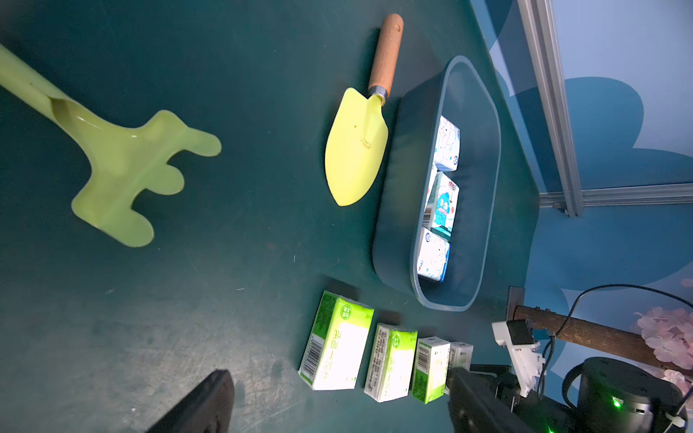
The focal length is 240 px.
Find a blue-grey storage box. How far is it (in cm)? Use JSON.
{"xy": [453, 95], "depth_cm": 29.5}
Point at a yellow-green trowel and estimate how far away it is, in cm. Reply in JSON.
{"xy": [357, 140], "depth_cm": 23.5}
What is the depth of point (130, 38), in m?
0.134
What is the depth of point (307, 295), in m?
0.219
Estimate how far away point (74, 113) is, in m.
0.119
